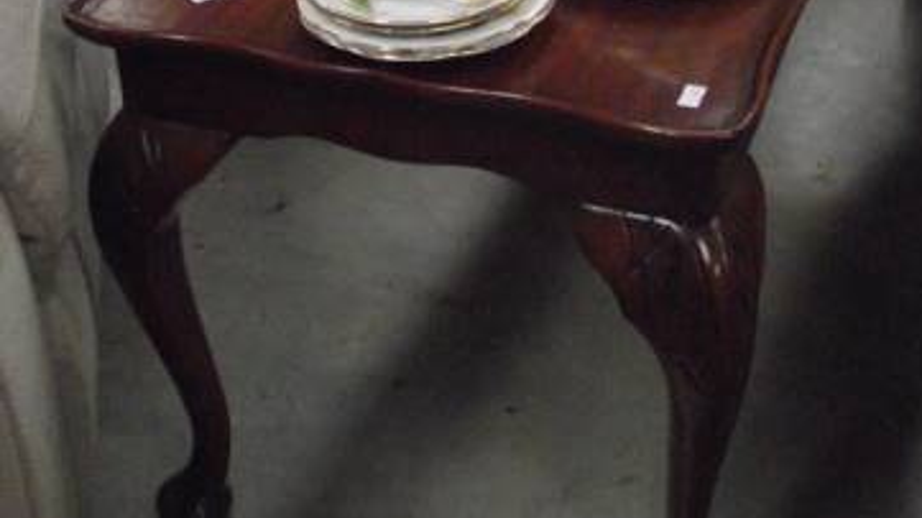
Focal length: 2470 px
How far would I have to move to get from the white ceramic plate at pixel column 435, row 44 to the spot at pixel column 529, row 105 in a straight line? 0.08 meters.
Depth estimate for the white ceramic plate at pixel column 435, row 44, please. 1.64 meters.
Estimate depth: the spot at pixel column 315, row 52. 1.65 meters.
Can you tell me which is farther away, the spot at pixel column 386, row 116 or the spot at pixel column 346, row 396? The spot at pixel column 346, row 396.
